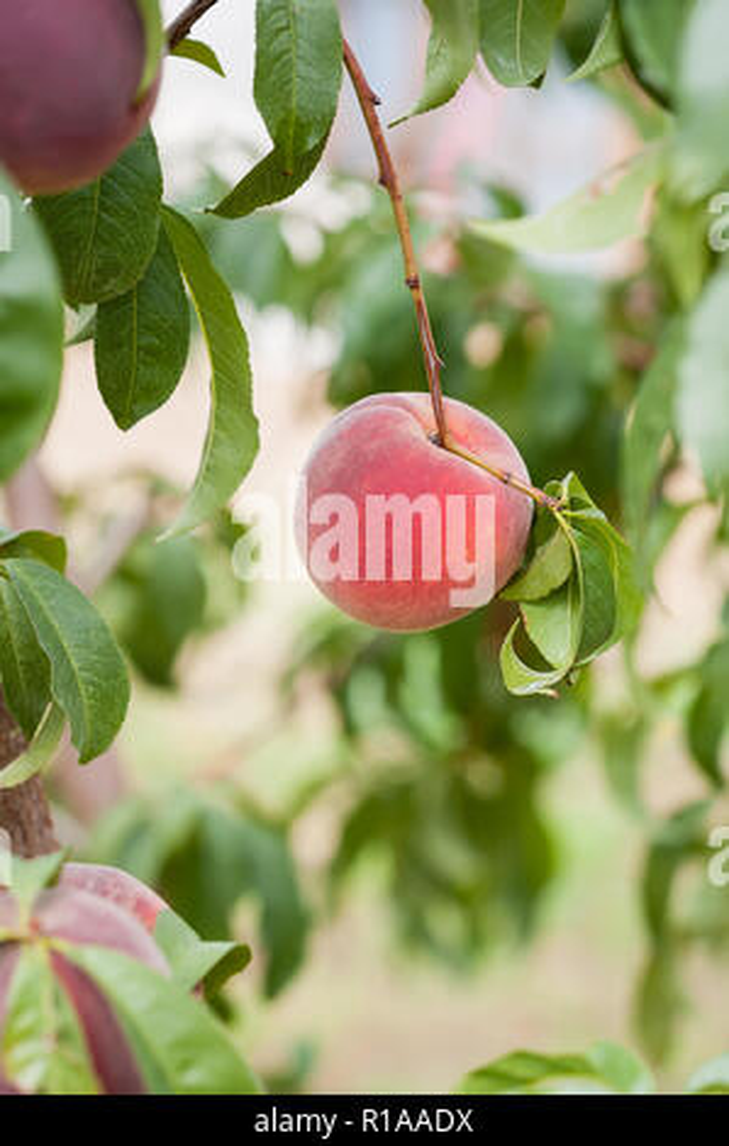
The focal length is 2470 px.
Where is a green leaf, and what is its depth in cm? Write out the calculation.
Position in the image: (223, 386)
Opposite edges: (181, 215), (225, 501)
Apparent size = sqrt((225 - 181)**2 + (501 - 215)**2) = 289 px
Physical size ~ 8.7 cm
Distance = focal length * physical size / apparent size = 2470 * 8.7 / 289 = 74.4 cm
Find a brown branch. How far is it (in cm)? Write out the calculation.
Position in the image: (413, 281)
Opposite edges: (344, 42), (544, 505)
Apparent size = sqrt((544 - 344)**2 + (505 - 42)**2) = 504 px
Physical size ~ 14.5 cm
Distance = focal length * physical size / apparent size = 2470 * 14.5 / 504 = 71.1 cm
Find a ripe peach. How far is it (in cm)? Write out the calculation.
Position in the image: (410, 513)
Opposite edges: (366, 398), (449, 620)
Apparent size = sqrt((449 - 366)**2 + (620 - 398)**2) = 237 px
Physical size ~ 7.2 cm
Distance = focal length * physical size / apparent size = 2470 * 7.2 / 237 = 75.0 cm
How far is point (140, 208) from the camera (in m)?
0.707
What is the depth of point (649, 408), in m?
0.956
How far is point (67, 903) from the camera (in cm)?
62.3
